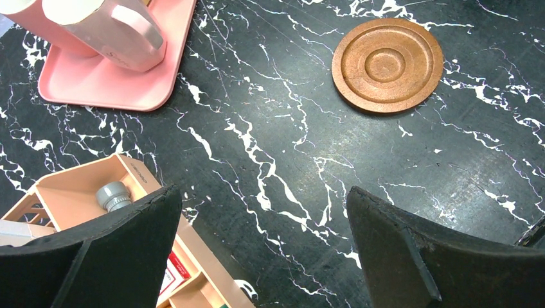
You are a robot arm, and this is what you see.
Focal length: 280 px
Moving sideways at a steady speed, the pink tray @ (87, 81) would exit the picture slowest by heading which way, left or right? Answer in JSON.
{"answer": "right"}
Suppose you stand behind the camera facing the same way. Which shoulder, right or left, is the grey cylinder @ (112, 194) closer to? Answer in JSON.
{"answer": "left"}
